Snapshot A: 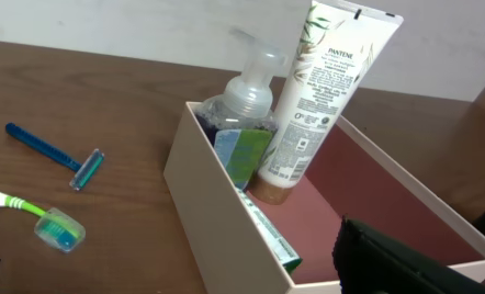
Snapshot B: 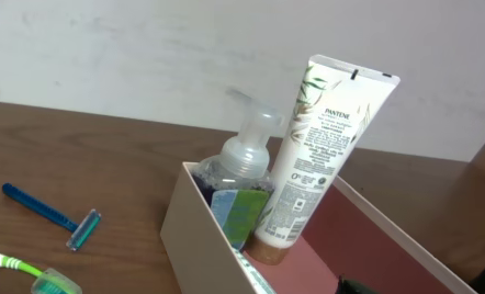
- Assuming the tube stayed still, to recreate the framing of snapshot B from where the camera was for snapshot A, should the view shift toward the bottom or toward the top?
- toward the top
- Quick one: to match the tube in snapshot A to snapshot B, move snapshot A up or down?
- down
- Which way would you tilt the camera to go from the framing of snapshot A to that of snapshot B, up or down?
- up
